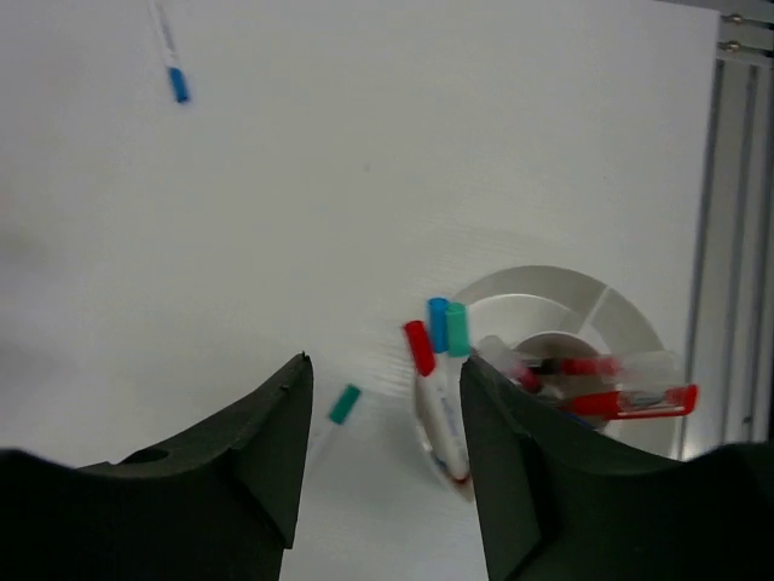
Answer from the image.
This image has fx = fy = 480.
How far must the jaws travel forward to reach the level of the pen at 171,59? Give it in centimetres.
Approximately 36.5cm
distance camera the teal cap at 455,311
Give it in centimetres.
Approximately 25.5cm
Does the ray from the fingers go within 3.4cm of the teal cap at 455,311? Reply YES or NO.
NO
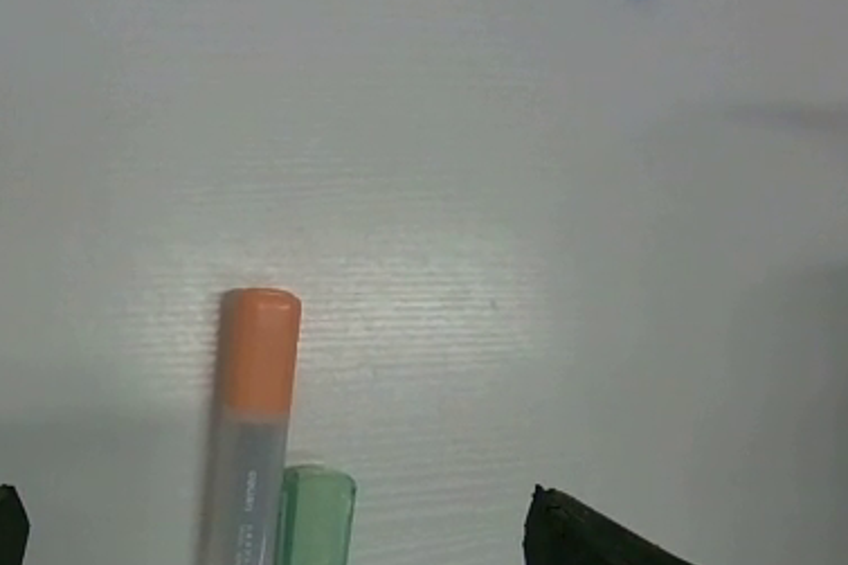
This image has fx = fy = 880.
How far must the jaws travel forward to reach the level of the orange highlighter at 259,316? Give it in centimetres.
Approximately 13.2cm
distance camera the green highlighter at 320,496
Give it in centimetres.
Approximately 31.6cm
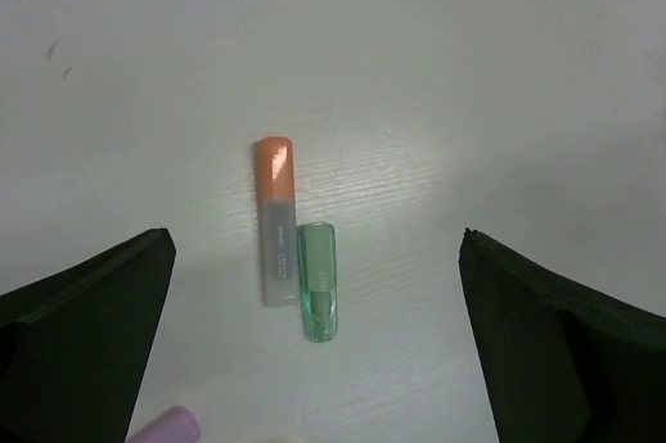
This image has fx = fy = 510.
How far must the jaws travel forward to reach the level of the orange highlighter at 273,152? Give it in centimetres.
Approximately 15.8cm
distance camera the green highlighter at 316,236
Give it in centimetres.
Approximately 35.9cm
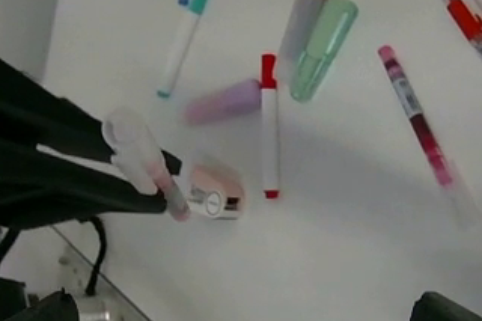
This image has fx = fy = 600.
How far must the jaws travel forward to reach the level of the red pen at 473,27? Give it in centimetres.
Approximately 25.2cm
